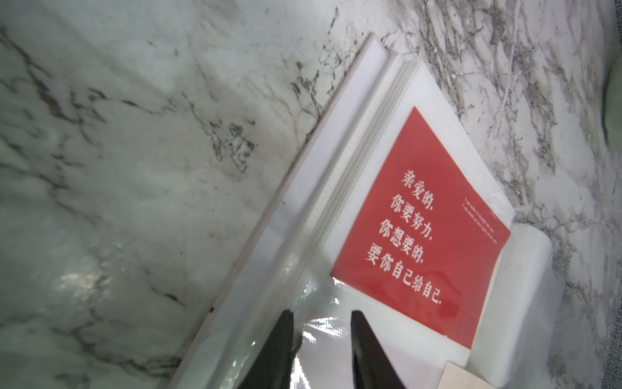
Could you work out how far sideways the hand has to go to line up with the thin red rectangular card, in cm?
6.7 right

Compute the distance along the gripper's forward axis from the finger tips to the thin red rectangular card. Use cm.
4.7

